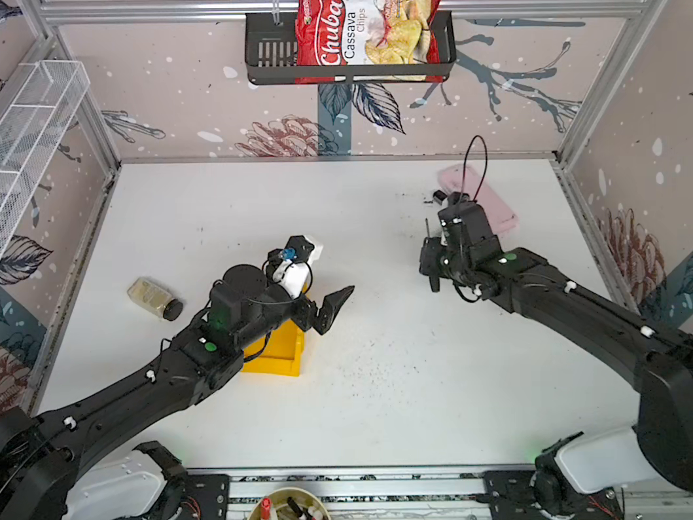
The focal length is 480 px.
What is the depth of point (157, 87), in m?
1.11
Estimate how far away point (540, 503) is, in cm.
72.2
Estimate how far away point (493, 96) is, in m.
1.15
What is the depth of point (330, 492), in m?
0.92
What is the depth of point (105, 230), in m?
1.11
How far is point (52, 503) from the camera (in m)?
0.41
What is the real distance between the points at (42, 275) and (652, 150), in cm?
125.7
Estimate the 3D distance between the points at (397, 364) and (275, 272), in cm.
33.7
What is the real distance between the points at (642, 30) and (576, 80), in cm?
15.8
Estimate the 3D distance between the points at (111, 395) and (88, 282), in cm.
57.2
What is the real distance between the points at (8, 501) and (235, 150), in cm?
93.3
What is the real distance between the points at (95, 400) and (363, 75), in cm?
69.2
